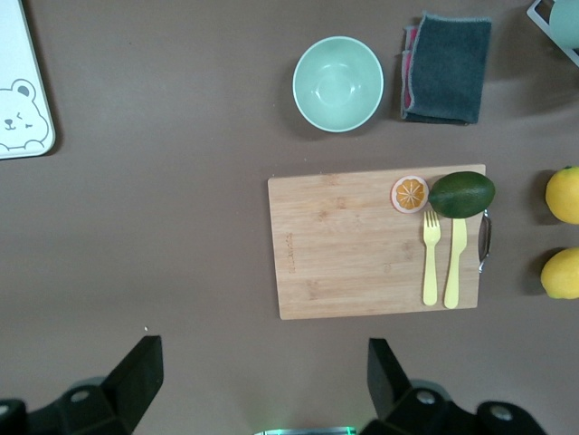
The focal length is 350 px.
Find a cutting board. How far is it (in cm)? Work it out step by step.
Position in the image: (348, 253)
Edge pixels: (376, 171), (386, 312)
Apparent size = √((386 − 376)² + (312 − 171)²) = 141 px
True size ≈ 23.7 cm
Distance = focal length × true size ÷ apparent size = 350 × 23.7 ÷ 141 = 58.8 cm
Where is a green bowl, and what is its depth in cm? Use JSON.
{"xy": [338, 77], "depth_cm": 49.4}
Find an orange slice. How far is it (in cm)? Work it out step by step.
Position in the image: (409, 194)
Edge pixels: (409, 176), (409, 212)
Apparent size = 212 − 176 = 36 px
True size ≈ 5.5 cm
Distance = focal length × true size ÷ apparent size = 350 × 5.5 ÷ 36 = 53.5 cm
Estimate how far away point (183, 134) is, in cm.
53.4
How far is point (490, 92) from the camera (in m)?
0.509
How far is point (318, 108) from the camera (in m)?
0.503
